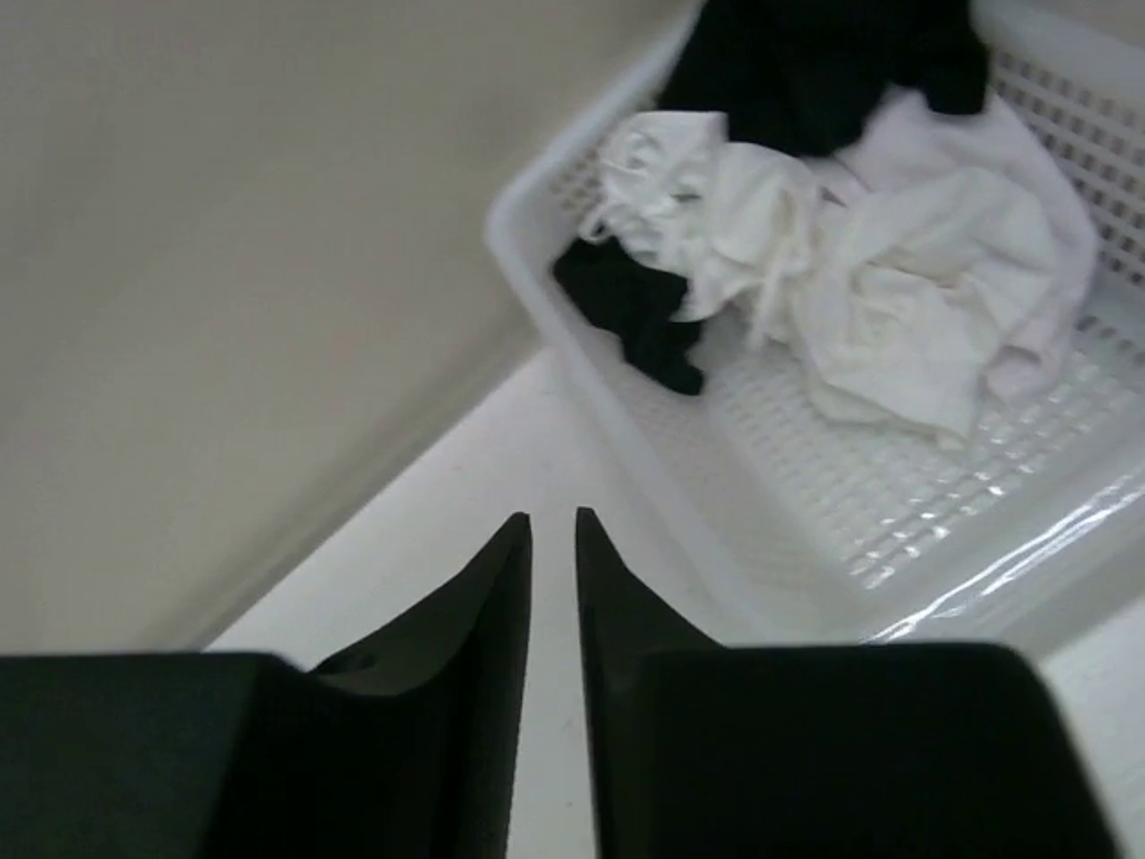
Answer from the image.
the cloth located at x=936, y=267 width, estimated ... 10.2 centimetres.
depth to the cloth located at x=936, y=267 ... 35.2 centimetres.
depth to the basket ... 36.4 centimetres.
